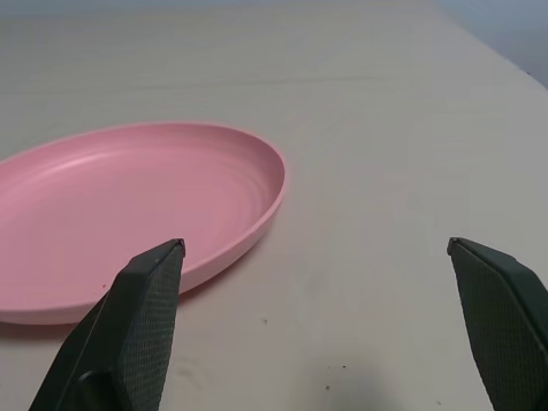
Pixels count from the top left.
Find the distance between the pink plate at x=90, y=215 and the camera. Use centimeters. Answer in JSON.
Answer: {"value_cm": 27.4}
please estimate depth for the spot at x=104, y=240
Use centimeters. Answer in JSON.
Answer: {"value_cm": 25.3}
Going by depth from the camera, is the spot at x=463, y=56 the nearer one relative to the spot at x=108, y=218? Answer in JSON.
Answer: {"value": false}
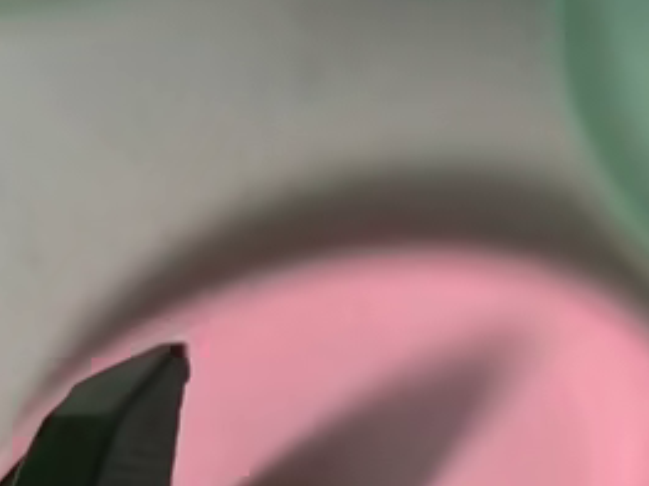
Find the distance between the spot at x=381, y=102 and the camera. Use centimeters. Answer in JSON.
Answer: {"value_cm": 21.4}
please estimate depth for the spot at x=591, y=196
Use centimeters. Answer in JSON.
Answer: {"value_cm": 23.4}
